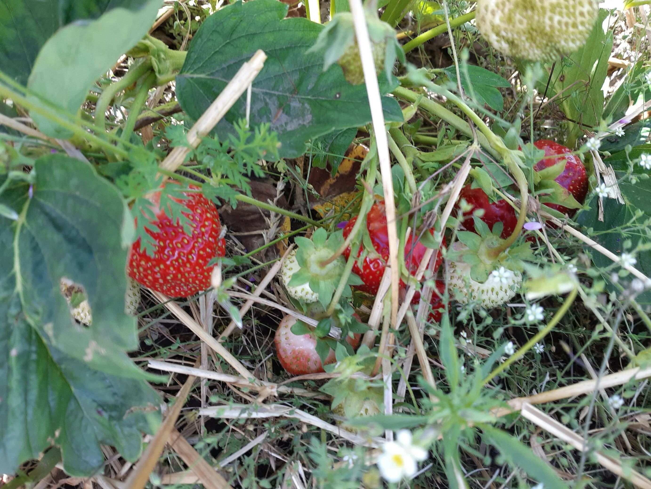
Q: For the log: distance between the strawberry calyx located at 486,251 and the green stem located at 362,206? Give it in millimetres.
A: Estimated: 45 millimeters.
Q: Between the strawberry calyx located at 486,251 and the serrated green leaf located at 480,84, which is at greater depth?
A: the serrated green leaf
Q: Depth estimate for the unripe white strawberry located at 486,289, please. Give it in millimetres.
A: The camera is 211 millimeters from the unripe white strawberry located at 486,289.
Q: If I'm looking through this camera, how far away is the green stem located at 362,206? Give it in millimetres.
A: Depth: 196 millimeters.
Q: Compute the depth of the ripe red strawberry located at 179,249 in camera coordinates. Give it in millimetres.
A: It's roughly 205 millimeters from the lens.
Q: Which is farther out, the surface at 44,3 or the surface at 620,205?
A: Looks like the surface at 620,205.
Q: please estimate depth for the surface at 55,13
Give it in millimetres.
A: I'd estimate 200 millimeters.
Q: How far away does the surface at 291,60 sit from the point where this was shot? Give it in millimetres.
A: It's about 211 millimeters away.
